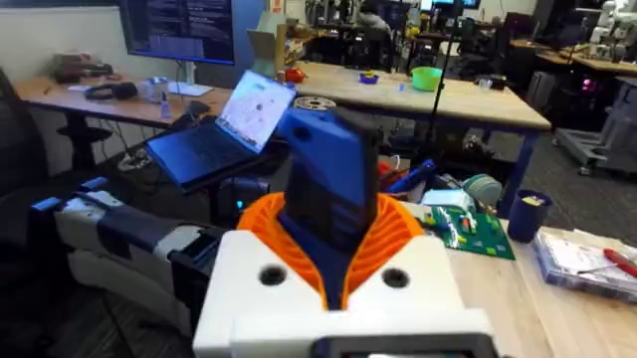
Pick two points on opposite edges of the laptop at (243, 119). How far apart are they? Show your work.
Physical size ≈ 41.5 cm
Edges: (167, 174), (287, 88)
Size in pixels = √((287 - 167)² + (174 - 88)²) = 148 px
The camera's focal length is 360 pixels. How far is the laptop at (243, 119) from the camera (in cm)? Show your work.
Distance = focal length · physical size / size in pixels = 360 · 41.5 / 148 = 100.9 cm
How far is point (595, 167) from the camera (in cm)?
343.3
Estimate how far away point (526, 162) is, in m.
2.124
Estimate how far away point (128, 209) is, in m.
0.434
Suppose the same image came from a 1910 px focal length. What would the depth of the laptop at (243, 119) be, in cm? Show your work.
Distance = focal length · physical size / size in pixels = 1910 · 41.5 / 148 = 535.6 cm
